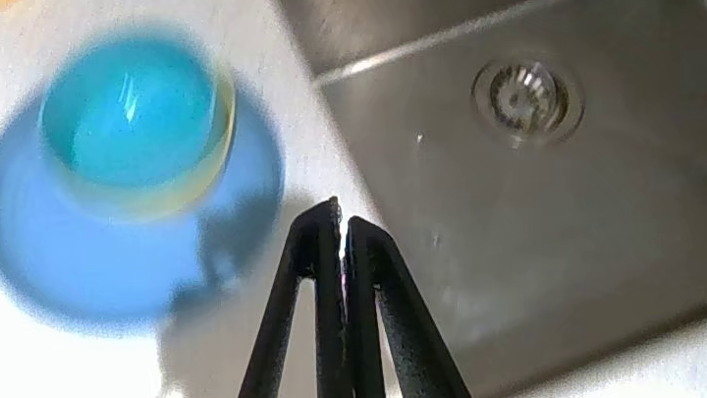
Q: Camera distance of the spot at 670,180, in mm? Return JSON.
A: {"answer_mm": 680}
Q: Measure the straight-line distance from the spot at 426,99 to the spot at 208,22. Measure in mm. Return JSON.
A: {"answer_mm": 301}
Q: Please report the distance between the lens and the spot at 483,290. Measure in mm. Return JSON.
A: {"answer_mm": 628}
Q: Distance of the spot at 426,99 from the lens, in mm? Return JSON.
A: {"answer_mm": 709}
Q: Tell me whether the spot at 93,349 is closer to the camera than the spot at 399,33. Return JSON.
A: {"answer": true}
Q: What's the length of the vector from the spot at 93,349 to the spot at 670,180, in mm? Return JSON.
A: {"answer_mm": 576}
Q: How far does the spot at 547,136 lie from the point of view of this shot, in mm? Return JSON.
A: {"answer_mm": 698}
